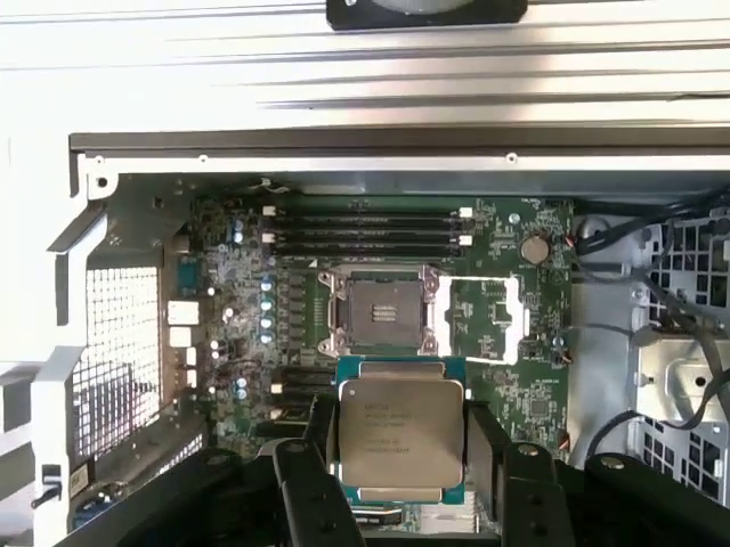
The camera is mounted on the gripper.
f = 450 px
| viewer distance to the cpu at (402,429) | 16 cm |
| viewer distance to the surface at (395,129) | 20 cm |
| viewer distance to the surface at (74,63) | 20 cm |
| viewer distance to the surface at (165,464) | 30 cm |
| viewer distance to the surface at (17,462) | 35 cm |
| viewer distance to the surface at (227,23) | 20 cm |
